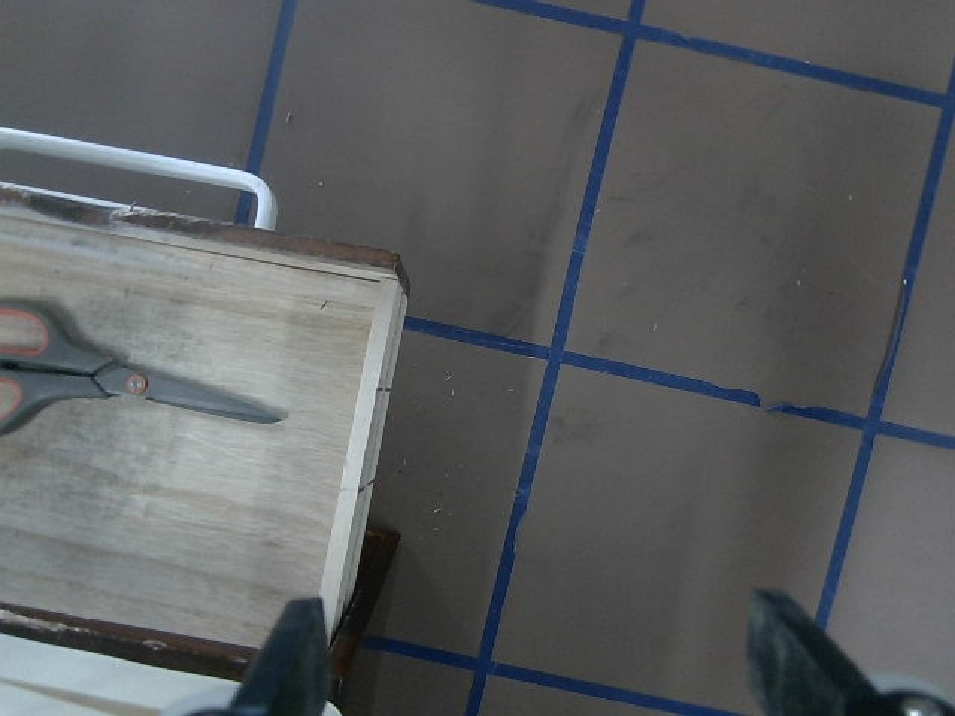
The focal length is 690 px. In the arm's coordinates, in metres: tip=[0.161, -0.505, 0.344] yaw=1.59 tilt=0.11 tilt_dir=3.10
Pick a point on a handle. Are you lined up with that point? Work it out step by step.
Handle: at (18, 140)
Spot straight below the gripper: (499, 444)
Gap right in the image ≈ -0.252 m
Gap up in the image ≈ 0.183 m
Image right, in the arm's axes = (cos(yaw), sin(yaw)) = (cos(1.59), sin(1.59)) = (-0.019, 1.000)
Image up, in the arm's axes = (-sin(yaw), cos(yaw)) = (-1.000, -0.019)
Move = gap right × image right + gap up × image up = -0.252 × (-0.019, 1.000) + 0.183 × (-1.000, -0.019) = (-0.178, -0.255) m
Goal = tip + move = (0.161, -0.505) + (-0.178, -0.255) = (-0.017, -0.760) m
Length of the move = √((-0.178)² + (-0.255)²) = 0.311 m
Lined up (within 0.02 m)? 0.311 ≥ 0.02, so no
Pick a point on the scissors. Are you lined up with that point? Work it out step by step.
Scissors: at (45, 369)
Spot straight below the gripper: (499, 444)
Gap right in the image ≈ -0.254 m
Gap up in the image ≈ 0.063 m
Image right, in the arm's axes = (cos(yaw), sin(yaw)) = (cos(1.59), sin(1.59)) = (-0.019, 1.000)
Image up, in the arm's axes = (-sin(yaw), cos(yaw)) = (-1.000, -0.019)
Move = gap right × image right + gap up × image up = -0.254 × (-0.019, 1.000) + 0.063 × (-1.000, -0.019) = (-0.058, -0.255) m
Goal = tip + move = (0.161, -0.505) + (-0.058, -0.255) = (0.103, -0.760) m
Length of the move = √((-0.058)² + (-0.255)²) = 0.262 m
Lined up (within 0.02 m)? 0.262 ≥ 0.02, so no
